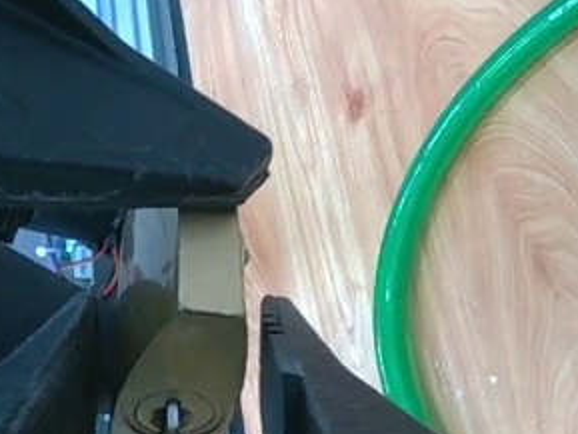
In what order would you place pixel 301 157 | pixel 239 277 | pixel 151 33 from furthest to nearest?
pixel 151 33 → pixel 301 157 → pixel 239 277

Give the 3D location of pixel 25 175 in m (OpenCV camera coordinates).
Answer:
(-0.034, -0.005, 0.108)

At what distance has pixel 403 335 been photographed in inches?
12.81

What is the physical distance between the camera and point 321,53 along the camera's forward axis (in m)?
0.417

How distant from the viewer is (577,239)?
0.927 feet

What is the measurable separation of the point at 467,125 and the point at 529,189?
3.6 centimetres

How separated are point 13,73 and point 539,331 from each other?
0.213 m

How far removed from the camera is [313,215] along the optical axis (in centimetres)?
39.5

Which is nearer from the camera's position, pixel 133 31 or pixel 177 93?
pixel 177 93

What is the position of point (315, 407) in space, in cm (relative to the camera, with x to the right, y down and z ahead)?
(0.3, 2.0, 9.3)

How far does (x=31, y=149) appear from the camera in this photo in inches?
4.23

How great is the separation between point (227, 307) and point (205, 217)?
0.053 feet

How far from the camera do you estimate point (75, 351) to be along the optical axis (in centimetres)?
11.4

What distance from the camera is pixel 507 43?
0.311m

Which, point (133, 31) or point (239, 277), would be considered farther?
point (133, 31)

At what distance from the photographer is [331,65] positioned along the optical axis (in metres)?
0.408

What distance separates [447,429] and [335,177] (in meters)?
0.127

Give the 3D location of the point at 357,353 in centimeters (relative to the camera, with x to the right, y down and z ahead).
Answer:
(2.6, 5.4, 35.1)

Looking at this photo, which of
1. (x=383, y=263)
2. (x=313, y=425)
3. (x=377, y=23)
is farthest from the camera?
(x=377, y=23)

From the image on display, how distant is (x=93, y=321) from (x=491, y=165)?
21.6cm

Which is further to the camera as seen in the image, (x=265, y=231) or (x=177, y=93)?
(x=265, y=231)

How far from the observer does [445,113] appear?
1.072 feet

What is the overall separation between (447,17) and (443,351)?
134 mm
